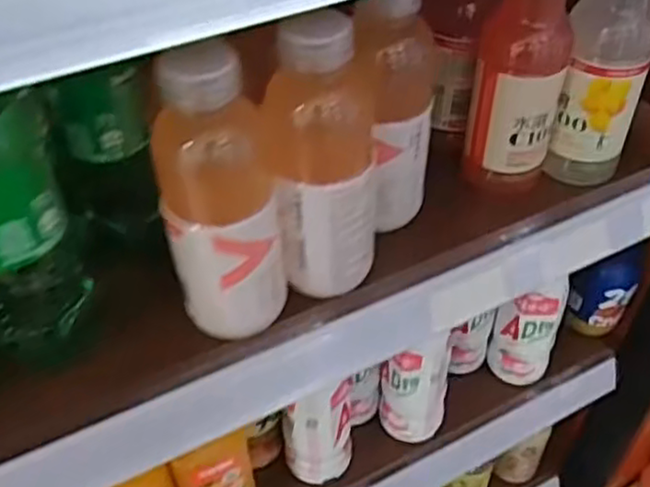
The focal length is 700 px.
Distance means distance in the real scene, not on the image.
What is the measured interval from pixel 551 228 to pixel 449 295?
98mm

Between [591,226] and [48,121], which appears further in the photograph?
[591,226]

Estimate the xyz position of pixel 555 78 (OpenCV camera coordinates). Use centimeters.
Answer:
(16.2, -11.6, 48.6)

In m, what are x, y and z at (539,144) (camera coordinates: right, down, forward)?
(0.161, -0.075, 0.521)

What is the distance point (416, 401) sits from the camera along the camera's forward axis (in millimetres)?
687

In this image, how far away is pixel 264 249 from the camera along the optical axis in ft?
1.345

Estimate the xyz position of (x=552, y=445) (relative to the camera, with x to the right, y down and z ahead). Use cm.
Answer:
(33.0, 29.2, 101.5)

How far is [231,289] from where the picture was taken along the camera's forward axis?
41.0cm

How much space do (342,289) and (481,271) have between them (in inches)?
4.06

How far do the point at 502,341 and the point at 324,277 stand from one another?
0.382 m

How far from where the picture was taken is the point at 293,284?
0.461 metres

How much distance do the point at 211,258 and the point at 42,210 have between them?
9.1 cm

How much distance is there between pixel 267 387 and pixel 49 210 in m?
0.180

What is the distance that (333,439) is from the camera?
25.79 inches

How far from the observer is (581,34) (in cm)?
49.2

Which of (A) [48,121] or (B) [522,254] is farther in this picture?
(B) [522,254]

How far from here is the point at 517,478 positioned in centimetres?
101.5

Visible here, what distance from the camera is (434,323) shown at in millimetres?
501

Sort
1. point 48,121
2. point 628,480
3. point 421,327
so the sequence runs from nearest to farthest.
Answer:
1. point 48,121
2. point 421,327
3. point 628,480

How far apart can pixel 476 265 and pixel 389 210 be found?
0.072 metres

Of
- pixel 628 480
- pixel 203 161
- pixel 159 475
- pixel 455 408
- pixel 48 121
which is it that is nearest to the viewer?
pixel 203 161

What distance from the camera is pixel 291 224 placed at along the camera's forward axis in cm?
42.6

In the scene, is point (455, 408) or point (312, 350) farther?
point (455, 408)
